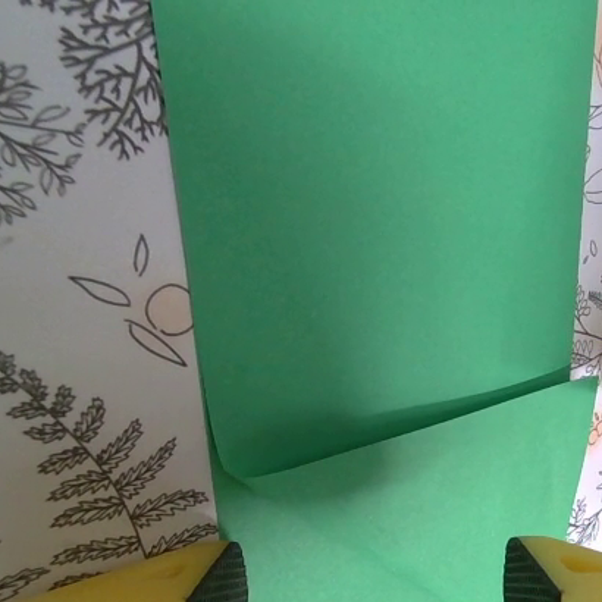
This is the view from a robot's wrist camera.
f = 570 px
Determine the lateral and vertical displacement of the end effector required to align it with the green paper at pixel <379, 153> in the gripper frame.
right by 0.001 m, up by 0.060 m

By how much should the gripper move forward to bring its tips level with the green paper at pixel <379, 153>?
approximately 0.031 m

